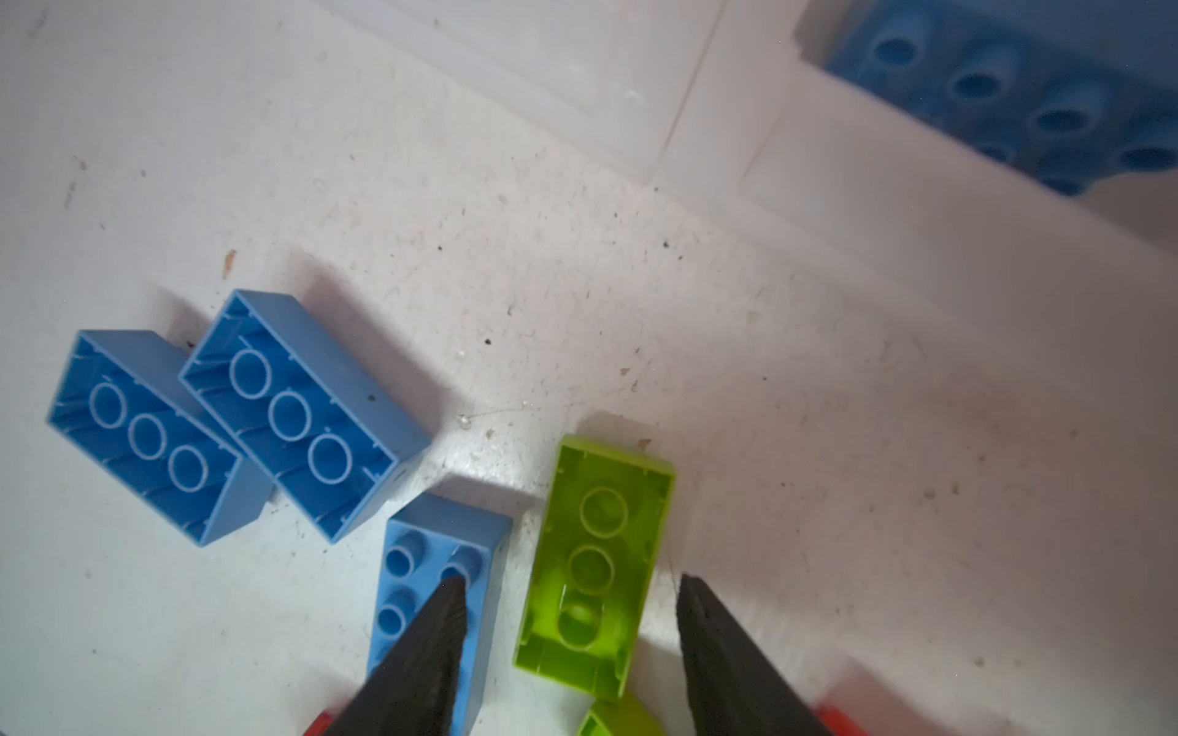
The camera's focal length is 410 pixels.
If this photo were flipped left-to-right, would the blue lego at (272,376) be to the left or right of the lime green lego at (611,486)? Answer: right
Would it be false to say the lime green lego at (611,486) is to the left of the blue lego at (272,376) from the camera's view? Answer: yes
